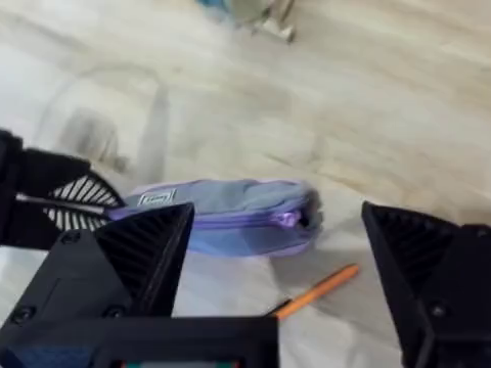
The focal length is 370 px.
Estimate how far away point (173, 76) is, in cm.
47.5
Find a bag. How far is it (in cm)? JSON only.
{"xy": [258, 216], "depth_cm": 33.9}
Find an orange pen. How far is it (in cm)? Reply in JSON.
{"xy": [340, 277], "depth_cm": 40.2}
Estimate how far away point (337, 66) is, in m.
0.440
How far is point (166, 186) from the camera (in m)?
0.416
